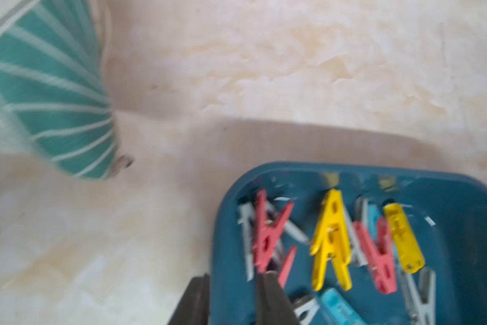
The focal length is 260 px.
Between the yellow clothespin at (330, 244) and the grey clothespin at (418, 296), the one farther from the gripper's fingertips is the grey clothespin.
As seen in the photo, from the red clothespin at (379, 253) the gripper is off to the left.
